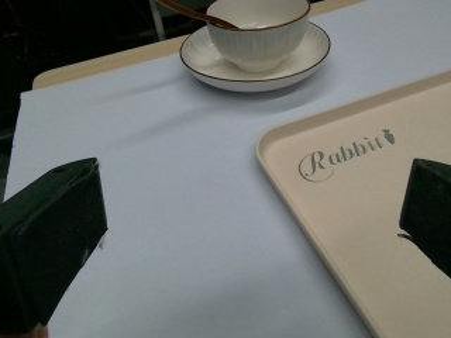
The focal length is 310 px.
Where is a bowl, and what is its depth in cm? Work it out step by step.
Pixel: (254, 45)
Opposite edges: (210, 35), (303, 35)
Size in pixels = 303 - 210 = 93 px
Actual size: about 10.0 cm
Distance from the camera = focal length * actual size / size in pixels = 310 * 10.0 / 93 = 33.3 cm
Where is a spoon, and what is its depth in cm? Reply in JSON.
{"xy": [221, 21], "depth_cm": 31.9}
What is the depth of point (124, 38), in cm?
189.7
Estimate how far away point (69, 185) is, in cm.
7.4
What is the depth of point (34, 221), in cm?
6.1
